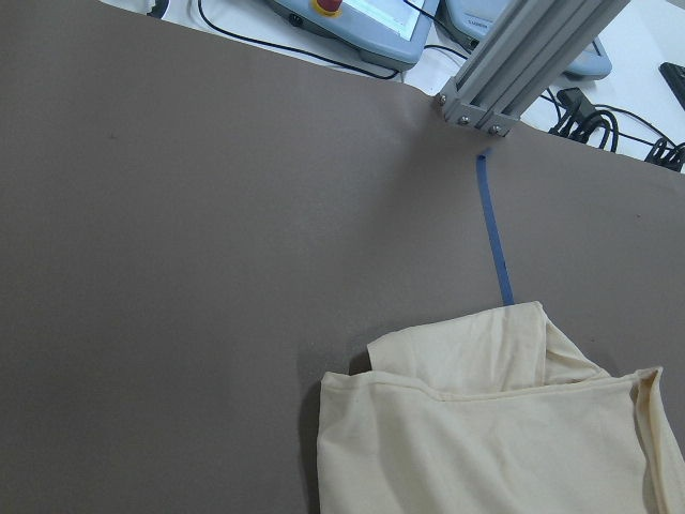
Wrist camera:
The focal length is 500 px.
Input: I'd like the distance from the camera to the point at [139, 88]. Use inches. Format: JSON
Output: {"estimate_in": 12.9}
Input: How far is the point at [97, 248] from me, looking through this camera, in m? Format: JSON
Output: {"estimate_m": 0.268}
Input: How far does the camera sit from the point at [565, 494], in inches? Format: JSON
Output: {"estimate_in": 11.7}
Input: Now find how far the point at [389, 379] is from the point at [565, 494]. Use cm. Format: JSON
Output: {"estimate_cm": 13.7}
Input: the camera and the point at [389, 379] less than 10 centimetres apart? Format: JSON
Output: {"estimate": false}
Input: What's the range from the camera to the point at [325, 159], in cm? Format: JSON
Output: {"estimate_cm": 36.1}
